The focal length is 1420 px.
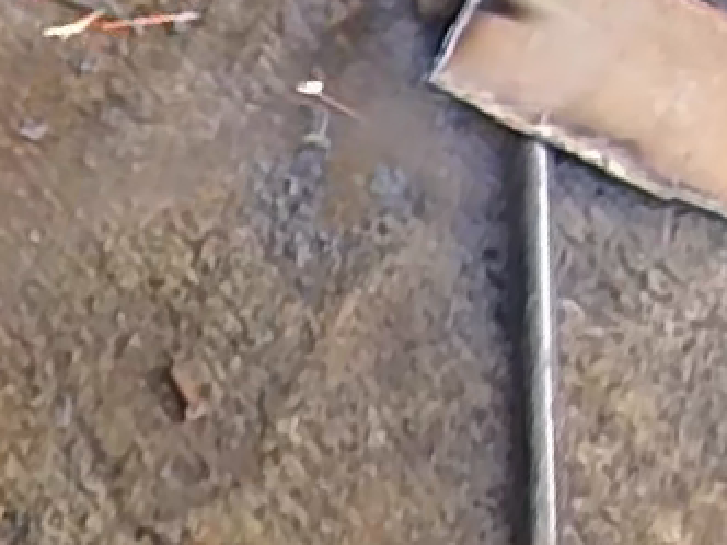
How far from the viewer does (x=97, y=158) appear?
103.8 centimetres

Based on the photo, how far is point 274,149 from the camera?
40.57 inches

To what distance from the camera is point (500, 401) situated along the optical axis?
1010 millimetres

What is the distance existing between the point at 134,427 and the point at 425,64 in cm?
33.1

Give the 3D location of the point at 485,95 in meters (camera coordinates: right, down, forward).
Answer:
(0.082, -0.120, 0.955)

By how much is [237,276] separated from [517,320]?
20.3 cm

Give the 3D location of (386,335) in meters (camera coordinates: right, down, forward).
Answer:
(0.017, 0.045, 1.023)

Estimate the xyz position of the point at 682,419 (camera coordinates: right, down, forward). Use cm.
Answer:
(22.6, 10.5, 100.1)

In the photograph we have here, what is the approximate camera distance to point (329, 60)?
1.024 meters

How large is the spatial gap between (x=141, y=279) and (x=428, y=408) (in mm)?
225

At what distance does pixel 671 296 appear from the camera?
99.9 centimetres

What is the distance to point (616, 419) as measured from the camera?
1005 mm

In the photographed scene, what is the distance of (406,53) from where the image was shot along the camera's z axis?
39.69 inches

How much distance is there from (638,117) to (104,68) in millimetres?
383

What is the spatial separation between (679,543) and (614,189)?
255mm

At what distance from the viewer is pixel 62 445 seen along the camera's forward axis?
1.045m

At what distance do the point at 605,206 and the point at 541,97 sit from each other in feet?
0.326

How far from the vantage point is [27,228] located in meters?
1.042
